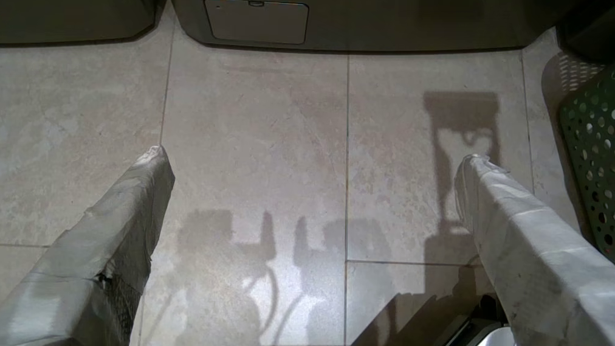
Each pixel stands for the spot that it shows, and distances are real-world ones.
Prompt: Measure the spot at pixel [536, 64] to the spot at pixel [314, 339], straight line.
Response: 648 mm.

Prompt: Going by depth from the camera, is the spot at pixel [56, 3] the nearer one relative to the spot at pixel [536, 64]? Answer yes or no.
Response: Yes.

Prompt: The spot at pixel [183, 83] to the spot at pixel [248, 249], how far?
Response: 322 mm.

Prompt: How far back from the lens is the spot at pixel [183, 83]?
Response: 707 mm.

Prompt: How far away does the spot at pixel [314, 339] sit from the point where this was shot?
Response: 622 mm.

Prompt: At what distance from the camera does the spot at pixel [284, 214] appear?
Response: 667 mm.

